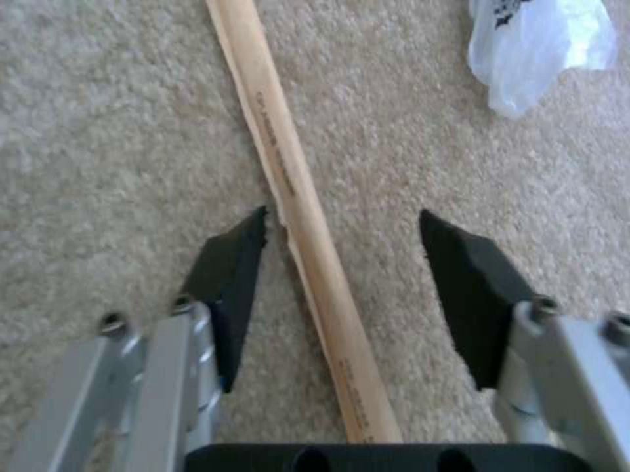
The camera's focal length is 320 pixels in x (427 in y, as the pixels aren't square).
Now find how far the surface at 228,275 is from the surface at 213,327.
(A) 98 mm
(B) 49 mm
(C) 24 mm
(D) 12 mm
D

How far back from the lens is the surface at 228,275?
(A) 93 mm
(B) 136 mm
A

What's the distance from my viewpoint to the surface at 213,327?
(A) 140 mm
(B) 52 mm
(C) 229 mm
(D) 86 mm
D

